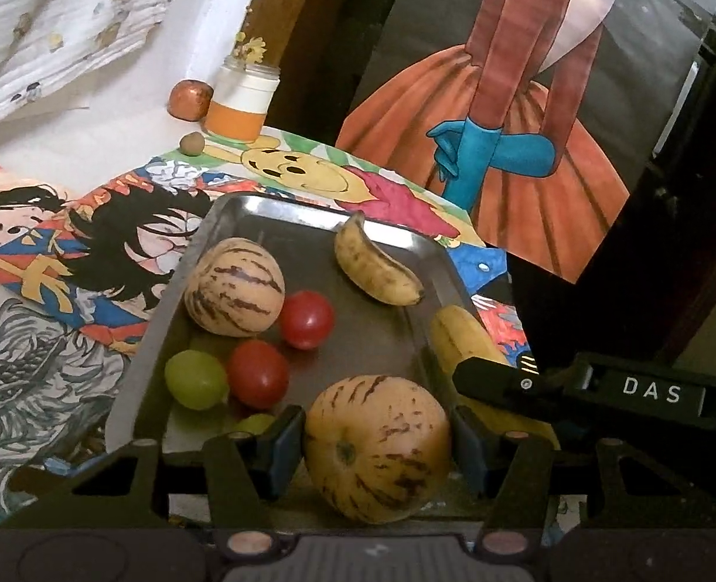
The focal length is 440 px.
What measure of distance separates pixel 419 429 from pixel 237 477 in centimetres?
5.8

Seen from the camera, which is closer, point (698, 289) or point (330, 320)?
point (330, 320)

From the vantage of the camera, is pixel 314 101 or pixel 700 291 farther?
pixel 314 101

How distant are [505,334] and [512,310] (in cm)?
4.4

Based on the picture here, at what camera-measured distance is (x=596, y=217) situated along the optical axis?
2.655ft

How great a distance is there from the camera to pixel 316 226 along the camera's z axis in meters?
0.378

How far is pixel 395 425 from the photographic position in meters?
0.119

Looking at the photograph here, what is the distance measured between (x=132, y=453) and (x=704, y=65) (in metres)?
1.079

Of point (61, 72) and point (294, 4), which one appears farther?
point (294, 4)

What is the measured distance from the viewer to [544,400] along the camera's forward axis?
0.480 ft

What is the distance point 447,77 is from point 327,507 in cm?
77.9

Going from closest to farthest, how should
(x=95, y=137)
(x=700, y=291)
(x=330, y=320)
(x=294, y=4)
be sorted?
(x=330, y=320)
(x=95, y=137)
(x=294, y=4)
(x=700, y=291)

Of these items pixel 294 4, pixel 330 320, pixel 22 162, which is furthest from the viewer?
pixel 294 4

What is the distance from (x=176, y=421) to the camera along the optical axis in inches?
6.56

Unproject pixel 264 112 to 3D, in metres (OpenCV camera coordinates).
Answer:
(-0.124, -0.235, 0.533)

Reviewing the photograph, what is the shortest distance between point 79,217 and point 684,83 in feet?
3.364

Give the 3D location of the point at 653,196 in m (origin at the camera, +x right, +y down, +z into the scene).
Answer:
(0.629, -0.211, 0.763)

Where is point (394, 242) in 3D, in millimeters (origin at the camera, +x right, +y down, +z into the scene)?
(33, -44, 394)

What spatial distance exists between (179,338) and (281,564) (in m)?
0.168

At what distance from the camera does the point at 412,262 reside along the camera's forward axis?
1.238 feet

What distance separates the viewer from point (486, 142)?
0.780 metres

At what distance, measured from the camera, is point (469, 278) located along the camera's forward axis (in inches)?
15.36

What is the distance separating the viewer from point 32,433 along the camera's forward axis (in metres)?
0.127
